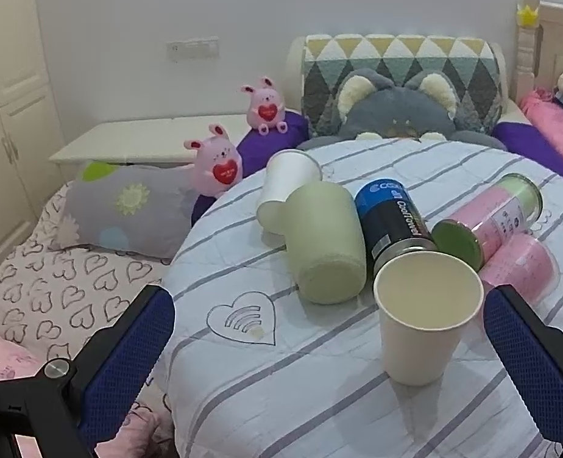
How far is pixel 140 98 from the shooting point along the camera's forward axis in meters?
1.55

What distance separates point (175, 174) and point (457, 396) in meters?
1.05

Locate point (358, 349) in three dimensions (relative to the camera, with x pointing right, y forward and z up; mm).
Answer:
(60, 289, -99)

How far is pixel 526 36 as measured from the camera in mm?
968

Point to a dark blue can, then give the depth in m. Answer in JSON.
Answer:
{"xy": [392, 224], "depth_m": 0.328}

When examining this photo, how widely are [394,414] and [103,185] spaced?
1.18 meters

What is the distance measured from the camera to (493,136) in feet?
3.15

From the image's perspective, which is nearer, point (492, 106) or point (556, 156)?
point (556, 156)

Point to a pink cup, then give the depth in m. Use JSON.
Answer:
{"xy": [517, 266], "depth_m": 0.260}

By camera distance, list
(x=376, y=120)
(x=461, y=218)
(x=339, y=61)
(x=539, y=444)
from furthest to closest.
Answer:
(x=339, y=61) > (x=376, y=120) > (x=461, y=218) > (x=539, y=444)

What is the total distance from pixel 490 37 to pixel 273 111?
818 mm

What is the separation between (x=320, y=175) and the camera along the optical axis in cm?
44.7

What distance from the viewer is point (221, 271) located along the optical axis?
0.38 m

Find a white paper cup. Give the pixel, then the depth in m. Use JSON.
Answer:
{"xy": [426, 315], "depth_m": 0.242}

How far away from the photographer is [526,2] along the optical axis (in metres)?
0.88

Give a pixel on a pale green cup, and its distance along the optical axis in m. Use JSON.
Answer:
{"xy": [325, 248], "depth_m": 0.312}

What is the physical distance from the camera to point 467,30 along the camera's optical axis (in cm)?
105.2

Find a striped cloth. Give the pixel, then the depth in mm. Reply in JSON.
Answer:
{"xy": [334, 419], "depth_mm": 242}

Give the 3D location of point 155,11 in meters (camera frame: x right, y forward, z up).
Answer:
(-0.543, 1.286, 0.853)

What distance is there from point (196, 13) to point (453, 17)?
0.96 m

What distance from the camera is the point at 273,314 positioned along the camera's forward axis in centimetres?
33.0

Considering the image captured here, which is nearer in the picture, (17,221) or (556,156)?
(556,156)
